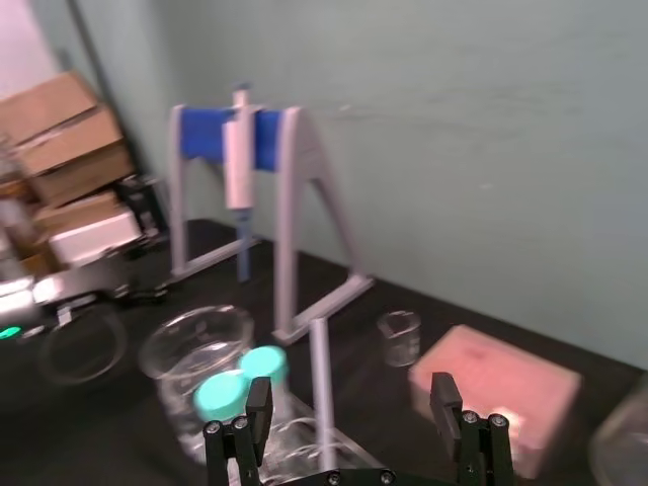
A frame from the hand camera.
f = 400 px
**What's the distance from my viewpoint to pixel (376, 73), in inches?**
approximately 30.0 in

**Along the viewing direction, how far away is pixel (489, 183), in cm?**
approximately 70.1 cm

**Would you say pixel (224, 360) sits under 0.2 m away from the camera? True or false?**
false

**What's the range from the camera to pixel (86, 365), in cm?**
approximately 52.1 cm

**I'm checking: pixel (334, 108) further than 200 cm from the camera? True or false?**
false

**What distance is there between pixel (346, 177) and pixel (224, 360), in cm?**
approximately 68.8 cm

